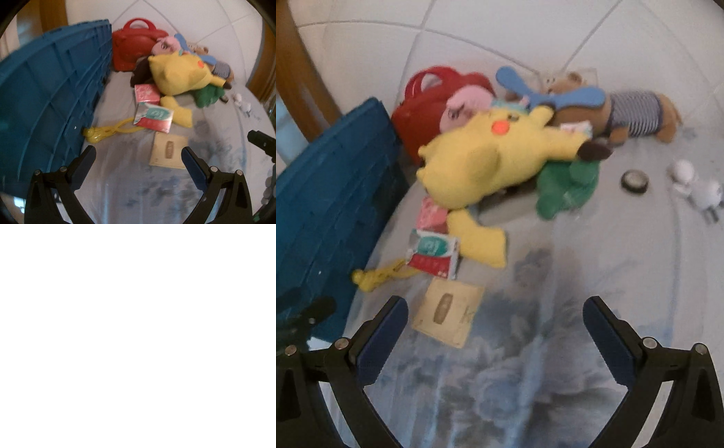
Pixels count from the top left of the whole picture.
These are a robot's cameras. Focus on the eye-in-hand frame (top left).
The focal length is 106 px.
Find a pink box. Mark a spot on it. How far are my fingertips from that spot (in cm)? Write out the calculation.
Where the fingertips would meet: at (137, 144), depth ≈ 13.1 cm
Pink box: at (146, 94), depth ≈ 34.7 cm
Forward = object depth - fingertip depth = 34.7 - 13.1 = 21.6 cm
Right of the fingertips ≈ 3.1 cm
Down from the fingertips ≈ -11.0 cm
Distance = √(forward² + right² + down²) = √(21.6² + 3.1² + (-11.0)²) = 24.4 cm
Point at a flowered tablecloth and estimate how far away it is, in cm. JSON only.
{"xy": [131, 189], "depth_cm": 21.4}
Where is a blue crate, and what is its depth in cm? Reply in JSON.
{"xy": [48, 89], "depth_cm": 10.4}
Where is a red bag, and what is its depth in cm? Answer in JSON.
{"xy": [132, 46], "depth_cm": 40.3}
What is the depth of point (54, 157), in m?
0.12
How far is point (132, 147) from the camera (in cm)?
28.7
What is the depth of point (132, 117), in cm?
34.5
